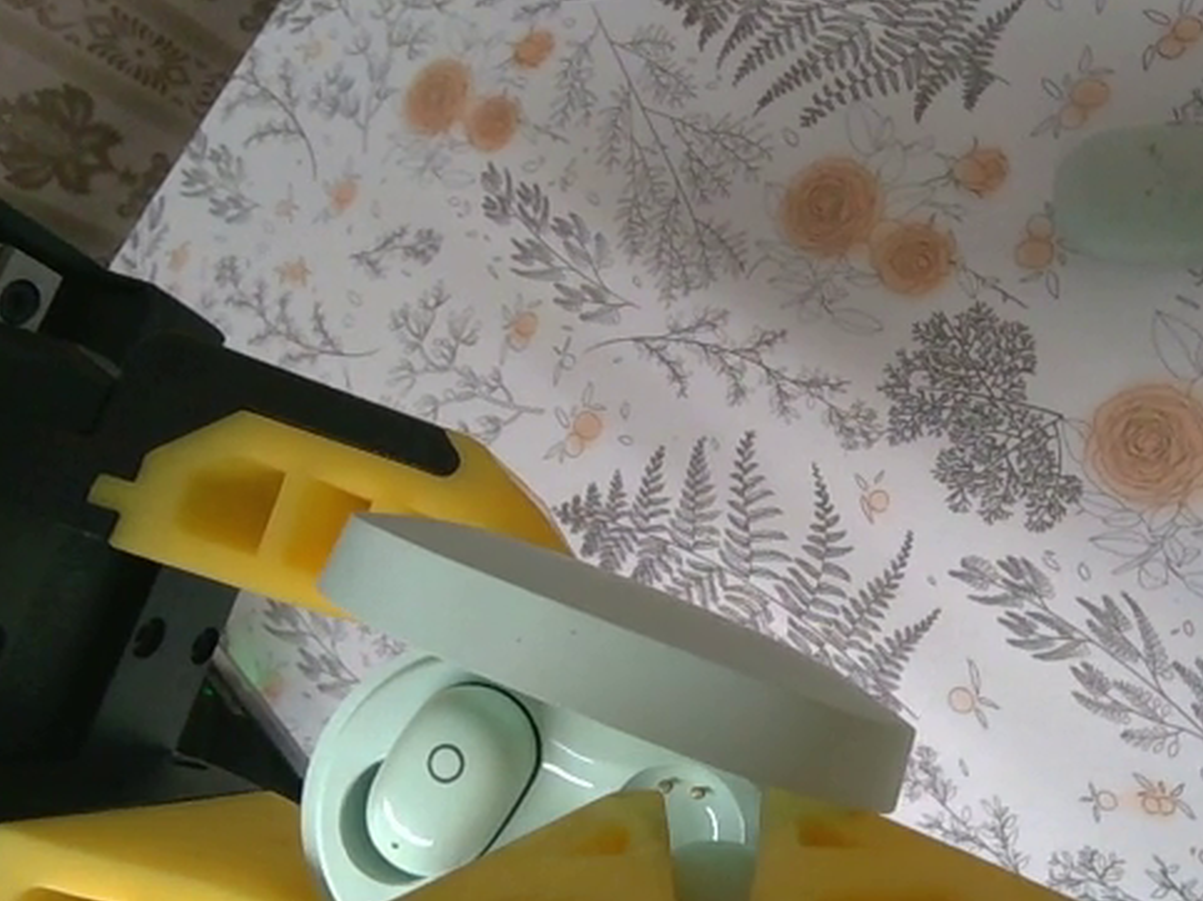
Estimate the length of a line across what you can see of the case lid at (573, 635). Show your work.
Real span ≈ 5.7 cm
Edge pixels: (339, 545), (906, 764)
Span in pixels = √((906 − 339)² + (764 − 545)²) = 608 px
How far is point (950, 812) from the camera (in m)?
0.318
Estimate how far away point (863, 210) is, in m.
0.370
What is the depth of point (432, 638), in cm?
8.4
